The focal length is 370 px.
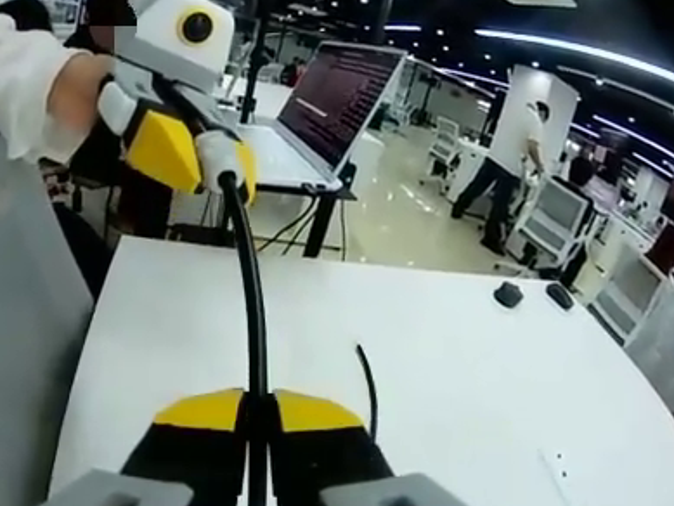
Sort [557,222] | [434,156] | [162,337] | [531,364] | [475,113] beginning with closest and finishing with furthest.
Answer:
[162,337] < [531,364] < [557,222] < [434,156] < [475,113]

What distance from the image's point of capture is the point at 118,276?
44.3 cm

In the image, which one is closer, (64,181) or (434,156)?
(64,181)

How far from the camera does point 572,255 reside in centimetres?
253.8

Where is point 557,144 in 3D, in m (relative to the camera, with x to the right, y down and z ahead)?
(3.704, -1.638, 5.027)

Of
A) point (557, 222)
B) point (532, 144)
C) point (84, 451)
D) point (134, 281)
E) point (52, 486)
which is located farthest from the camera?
point (532, 144)

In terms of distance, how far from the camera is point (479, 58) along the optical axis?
5046 mm

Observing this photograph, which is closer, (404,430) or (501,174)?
(404,430)

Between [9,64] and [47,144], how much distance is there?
8.0cm

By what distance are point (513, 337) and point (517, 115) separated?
3.191 m

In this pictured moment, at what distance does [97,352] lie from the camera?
0.327 m

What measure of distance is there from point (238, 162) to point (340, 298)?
44.7 cm

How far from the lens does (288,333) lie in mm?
475

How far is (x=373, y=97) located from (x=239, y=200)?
464mm

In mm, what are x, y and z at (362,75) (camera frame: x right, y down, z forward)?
(55, -301, 575)

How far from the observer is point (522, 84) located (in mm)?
5066

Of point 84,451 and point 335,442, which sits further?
point 84,451

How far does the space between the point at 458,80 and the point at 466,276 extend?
17.818ft

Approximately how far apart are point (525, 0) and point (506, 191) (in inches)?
76.63

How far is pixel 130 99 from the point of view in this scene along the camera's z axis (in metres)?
0.156

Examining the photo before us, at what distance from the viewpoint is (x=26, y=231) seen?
0.902 feet

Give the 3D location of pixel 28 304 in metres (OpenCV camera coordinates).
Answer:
(-0.300, 0.058, 0.264)

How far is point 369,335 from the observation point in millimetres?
528
